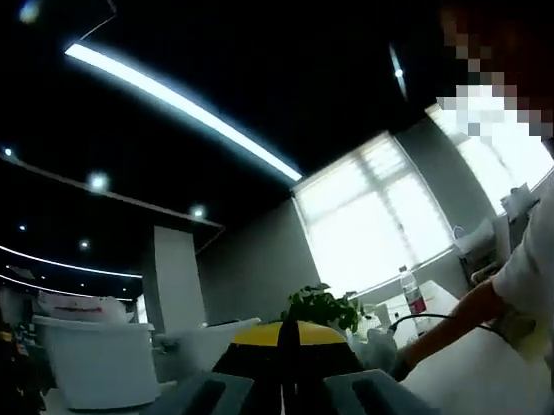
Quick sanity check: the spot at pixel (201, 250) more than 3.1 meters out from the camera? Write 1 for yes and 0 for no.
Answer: 1
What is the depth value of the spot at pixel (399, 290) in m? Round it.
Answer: 1.9 meters
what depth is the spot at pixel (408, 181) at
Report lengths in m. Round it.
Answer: 2.2 meters
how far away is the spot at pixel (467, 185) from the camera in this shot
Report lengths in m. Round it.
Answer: 1.7 meters
